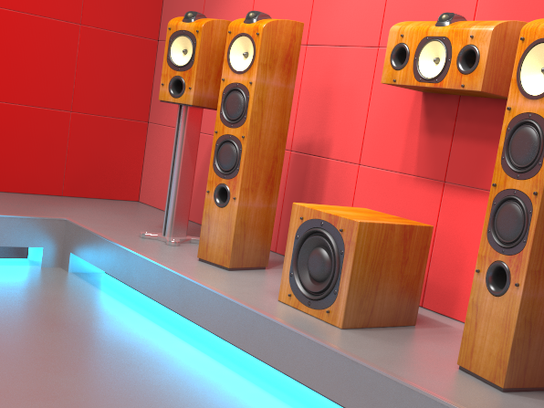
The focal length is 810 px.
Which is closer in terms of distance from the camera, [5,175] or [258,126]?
[258,126]

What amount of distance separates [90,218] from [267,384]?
1.79 m

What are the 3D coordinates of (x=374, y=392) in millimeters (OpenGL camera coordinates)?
(286, -523, -2218)

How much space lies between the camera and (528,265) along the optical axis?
213 cm

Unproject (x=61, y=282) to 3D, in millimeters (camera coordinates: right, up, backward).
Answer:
(-974, -365, -3769)

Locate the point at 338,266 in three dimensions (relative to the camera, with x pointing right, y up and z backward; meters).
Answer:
(0.22, -0.20, -2.64)

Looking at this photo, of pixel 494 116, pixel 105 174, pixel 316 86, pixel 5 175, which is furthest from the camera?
pixel 105 174

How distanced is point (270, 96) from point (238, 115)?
0.15 meters

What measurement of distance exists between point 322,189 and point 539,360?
5.42ft

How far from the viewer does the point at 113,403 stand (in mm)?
2357

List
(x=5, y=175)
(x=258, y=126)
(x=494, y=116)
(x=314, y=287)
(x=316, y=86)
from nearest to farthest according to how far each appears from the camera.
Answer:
(x=314, y=287) → (x=494, y=116) → (x=258, y=126) → (x=316, y=86) → (x=5, y=175)

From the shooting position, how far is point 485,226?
230 centimetres

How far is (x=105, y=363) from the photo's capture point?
271cm

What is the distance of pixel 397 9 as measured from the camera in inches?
133

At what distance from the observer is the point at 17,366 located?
256 cm

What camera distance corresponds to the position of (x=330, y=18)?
12.2 ft

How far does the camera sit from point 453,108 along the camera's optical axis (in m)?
3.10

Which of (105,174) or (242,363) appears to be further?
(105,174)

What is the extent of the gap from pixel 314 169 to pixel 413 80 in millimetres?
907

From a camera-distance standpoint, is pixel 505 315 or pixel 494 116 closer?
pixel 505 315

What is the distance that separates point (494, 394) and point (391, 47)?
4.74ft

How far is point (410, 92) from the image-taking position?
10.8 feet

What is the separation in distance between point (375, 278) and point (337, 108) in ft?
3.92
